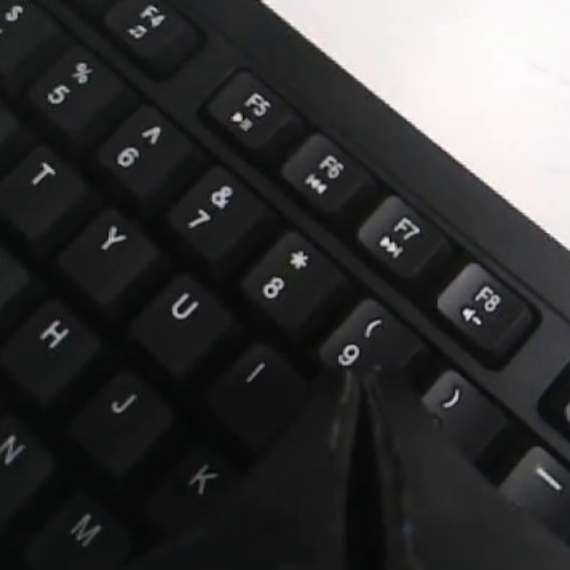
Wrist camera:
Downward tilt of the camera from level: 76 deg
